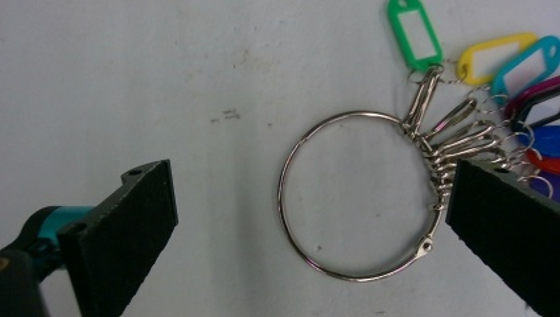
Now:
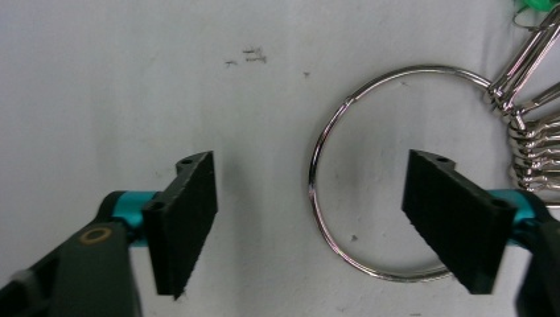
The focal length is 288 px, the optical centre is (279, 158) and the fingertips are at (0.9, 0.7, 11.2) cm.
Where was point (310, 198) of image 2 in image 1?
[280, 216]
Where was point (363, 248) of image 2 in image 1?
[328, 256]
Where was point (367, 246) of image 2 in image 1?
[331, 254]
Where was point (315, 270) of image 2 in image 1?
[290, 279]
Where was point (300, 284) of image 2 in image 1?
[279, 293]
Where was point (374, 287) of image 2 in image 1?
[341, 290]
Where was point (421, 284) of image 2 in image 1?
[380, 283]
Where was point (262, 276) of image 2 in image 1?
[246, 288]
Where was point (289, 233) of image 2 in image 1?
[266, 248]
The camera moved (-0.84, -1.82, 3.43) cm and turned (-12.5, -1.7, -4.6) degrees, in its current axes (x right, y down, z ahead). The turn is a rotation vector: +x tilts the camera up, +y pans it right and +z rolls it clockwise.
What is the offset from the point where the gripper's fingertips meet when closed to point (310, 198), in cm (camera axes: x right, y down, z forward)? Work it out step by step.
Same point in image 1: (280, 216)
Lens distortion: small
With the camera's turn undone = (280, 216) rotated by (12.5, 1.7, 4.6) degrees = (286, 153)
Shift in y = 153 - 198 = -45 px
Pixels from centre = 153 - 158 = -5 px
Depth = (focal length · move down - pixels from centre · move ahead) / shift = (288 · (-1.82) - (-5) · 3.43) / (-45) = (-524.16 - (-17.15)) / (-45) = -507.01 / (-45) = 11.3 cm
Right of the camera = (x - centre x) · depth / focal length = (310 - 279) · 11.3 / 288 = 1.2 cm
Down from the camera = (y - centre y) · depth / focal length = (198 - 158) · 11.3 / 288 = 1.6 cm
From the fingertips = (right, down, depth) - fingertips = (1.2, 1.6, 11.3) - (0.9, 0.7, 11.2) = (0.3, 0.9, 0.1) cm
If I closed now, would that point be between the fingertips? yes
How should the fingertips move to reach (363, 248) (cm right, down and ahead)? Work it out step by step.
Same point in image 1: (328, 256)
Lens distortion: small
With the camera's turn undone = (328, 256) rotated by (12.5, 1.7, 4.6) degrees = (329, 194)
Shift in y = 194 - 248 = -54 px
Pixels from centre = 194 - 158 = 36 px
Depth = (focal length · move down - pixels from centre · move ahead) / shift = (288 · (-1.82) - 36 · 3.43) / (-54) = (-524.16 - 123.48) / (-54) = -647.64 / (-54) = 12.0 cm
Right of the camera = (x - centre x) · depth / focal length = (363 - 279) · 12.0 / 288 = 3.5 cm
Down from the camera = (y - centre y) · depth / focal length = (248 - 158) · 12.0 / 288 = 3.8 cm
From the fingertips = (right, down, depth) - fingertips = (3.5, 3.8, 12.0) - (0.9, 0.7, 11.2) = (2.6, 3.1, 0.8) cm
If I closed now, would that point be between the fingertips? no
